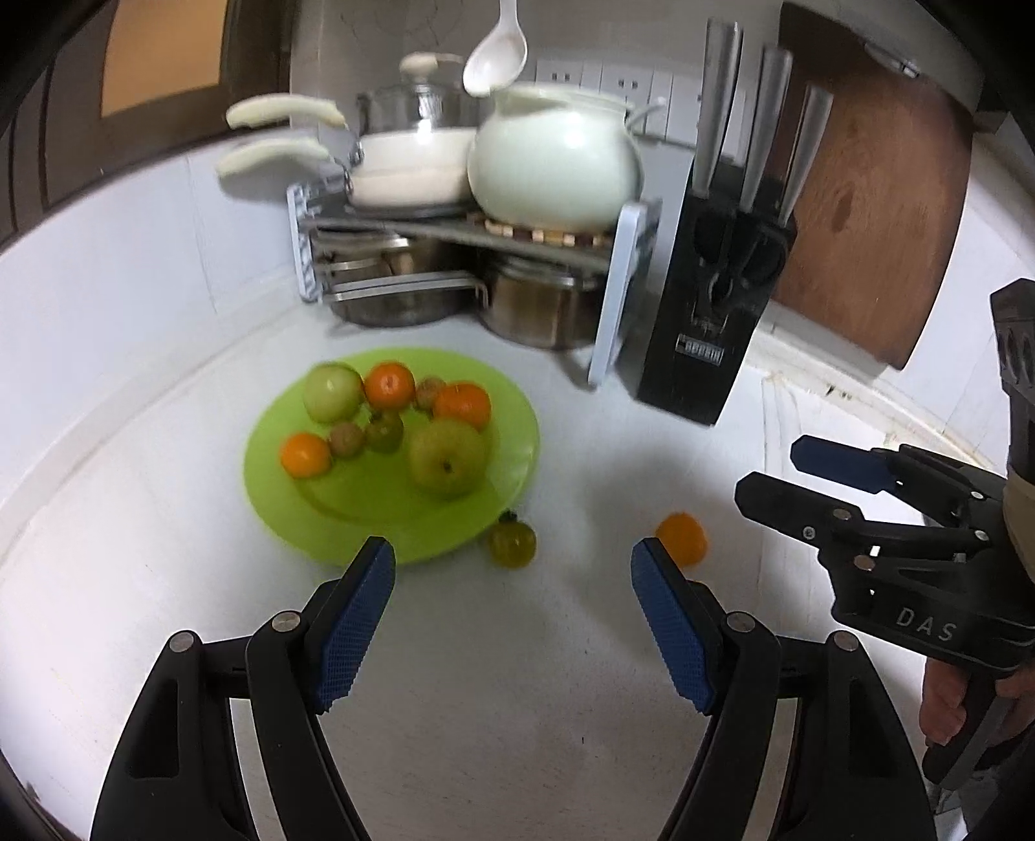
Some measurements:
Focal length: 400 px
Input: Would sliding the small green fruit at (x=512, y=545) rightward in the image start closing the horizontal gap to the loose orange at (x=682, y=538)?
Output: yes
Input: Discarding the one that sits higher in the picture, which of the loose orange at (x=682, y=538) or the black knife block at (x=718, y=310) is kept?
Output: the loose orange
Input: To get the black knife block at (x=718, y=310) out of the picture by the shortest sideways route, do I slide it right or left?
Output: right
